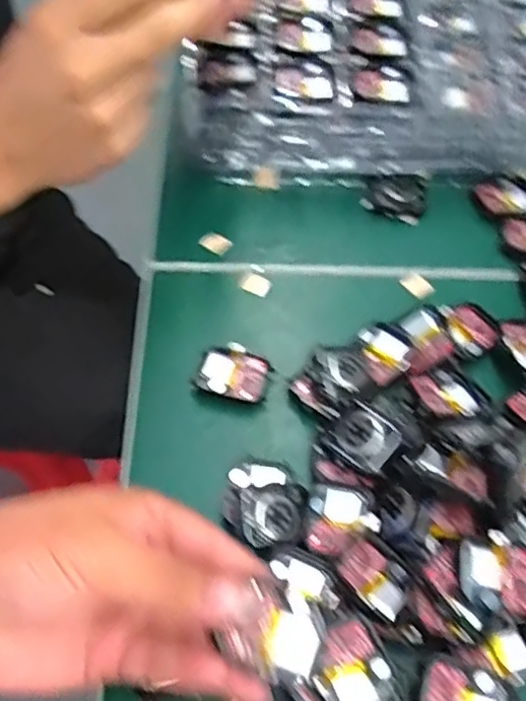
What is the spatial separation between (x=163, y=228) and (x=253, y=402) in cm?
18.6

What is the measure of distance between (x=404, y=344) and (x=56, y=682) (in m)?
0.284

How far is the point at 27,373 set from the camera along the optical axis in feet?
1.853

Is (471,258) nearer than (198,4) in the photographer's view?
No

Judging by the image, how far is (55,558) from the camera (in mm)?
239

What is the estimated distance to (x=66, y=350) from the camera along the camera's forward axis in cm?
57.2

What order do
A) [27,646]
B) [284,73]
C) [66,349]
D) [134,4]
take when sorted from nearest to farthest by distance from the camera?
[27,646] → [134,4] → [284,73] → [66,349]

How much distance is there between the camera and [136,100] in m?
0.388

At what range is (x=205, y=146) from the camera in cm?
50.1

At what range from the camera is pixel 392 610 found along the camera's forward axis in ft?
1.024

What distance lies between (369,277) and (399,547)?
207 mm

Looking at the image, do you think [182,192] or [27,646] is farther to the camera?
[182,192]

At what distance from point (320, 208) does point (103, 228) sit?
12.75 inches

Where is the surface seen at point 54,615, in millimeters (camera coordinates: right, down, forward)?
(-81, 103, 241)

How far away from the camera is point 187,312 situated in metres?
0.454

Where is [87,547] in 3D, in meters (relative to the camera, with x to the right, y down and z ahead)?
(-0.068, 0.076, 0.243)

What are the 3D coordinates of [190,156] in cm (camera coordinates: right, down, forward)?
(-5.4, -14.0, 50.4)

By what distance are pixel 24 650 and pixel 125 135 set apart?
0.281 m

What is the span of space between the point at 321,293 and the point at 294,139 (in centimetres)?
12.0

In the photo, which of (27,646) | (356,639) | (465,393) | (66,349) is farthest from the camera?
(66,349)

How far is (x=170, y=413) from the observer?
0.406m

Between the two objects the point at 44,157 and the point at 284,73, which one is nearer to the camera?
the point at 44,157

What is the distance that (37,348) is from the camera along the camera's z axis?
1.856 feet
